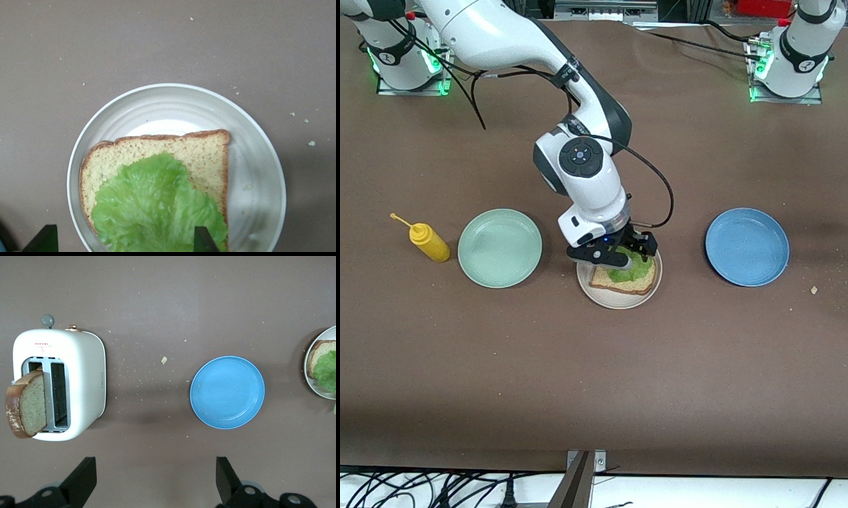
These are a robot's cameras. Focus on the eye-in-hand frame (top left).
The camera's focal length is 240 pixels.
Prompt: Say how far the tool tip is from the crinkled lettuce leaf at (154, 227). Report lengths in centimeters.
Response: 2.0 centimeters.

